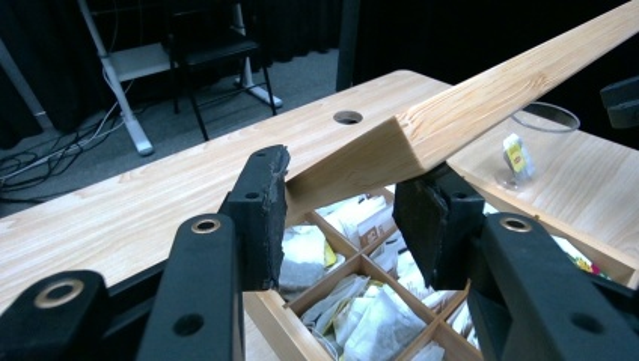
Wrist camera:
### the depth at the spot at <437, 45>, in centimeters?
117.2cm

### Between the spot at <3, 173> and the spot at <514, 157>, which is at greater depth?
the spot at <3, 173>

### From the camera, how far is the spot at <528, 196>, in centimeters?
40.1cm

### Report the depth value at the spot at <380, 263>. Answer in centimeters.
24.3cm

### How far is the spot at <6, 125> from me, looking through this camera, in centimeters?
169.9cm

